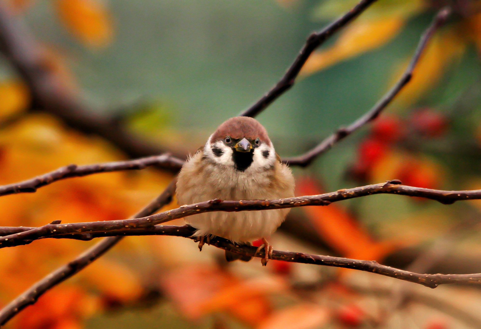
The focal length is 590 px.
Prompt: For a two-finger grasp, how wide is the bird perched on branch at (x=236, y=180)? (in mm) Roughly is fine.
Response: About 66 millimeters.

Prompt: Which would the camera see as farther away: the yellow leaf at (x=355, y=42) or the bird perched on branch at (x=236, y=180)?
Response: Looks like the yellow leaf.

